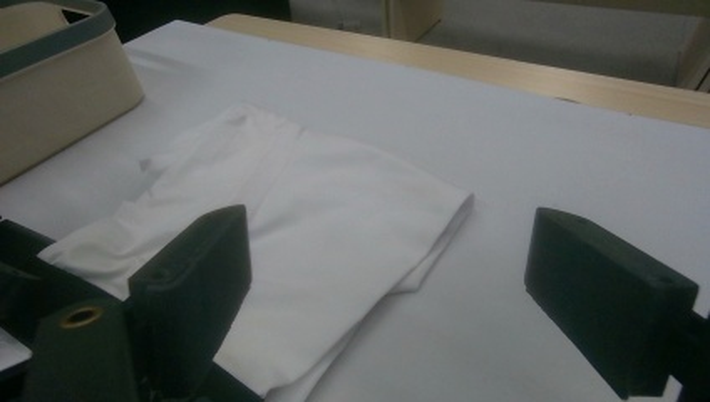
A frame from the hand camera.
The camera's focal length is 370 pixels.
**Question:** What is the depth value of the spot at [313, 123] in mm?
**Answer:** roughly 329mm

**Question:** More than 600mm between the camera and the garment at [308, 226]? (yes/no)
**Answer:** no

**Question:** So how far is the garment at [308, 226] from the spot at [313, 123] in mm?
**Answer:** roughly 121mm

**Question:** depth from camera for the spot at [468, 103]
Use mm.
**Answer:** roughly 328mm

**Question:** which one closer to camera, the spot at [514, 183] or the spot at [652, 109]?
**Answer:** the spot at [514, 183]

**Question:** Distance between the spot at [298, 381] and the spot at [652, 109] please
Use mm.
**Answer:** roughly 374mm

